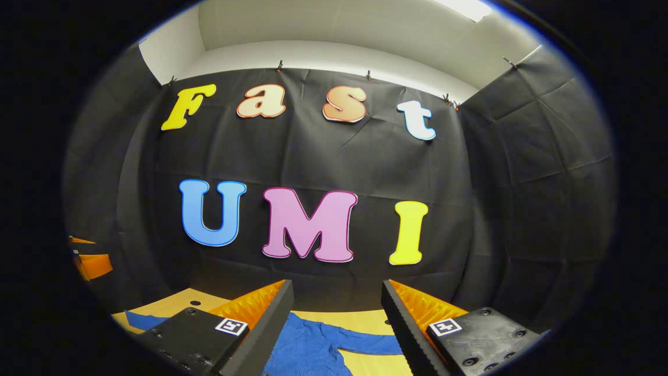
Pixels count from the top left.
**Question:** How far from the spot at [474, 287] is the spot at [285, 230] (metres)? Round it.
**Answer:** ~0.97 metres

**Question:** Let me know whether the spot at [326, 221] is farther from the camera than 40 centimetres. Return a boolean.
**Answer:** true

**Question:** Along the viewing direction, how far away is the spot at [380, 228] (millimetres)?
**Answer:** ~705 millimetres

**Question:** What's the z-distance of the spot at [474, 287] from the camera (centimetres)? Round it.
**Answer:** ~61 centimetres

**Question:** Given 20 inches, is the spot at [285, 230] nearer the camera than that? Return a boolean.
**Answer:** false

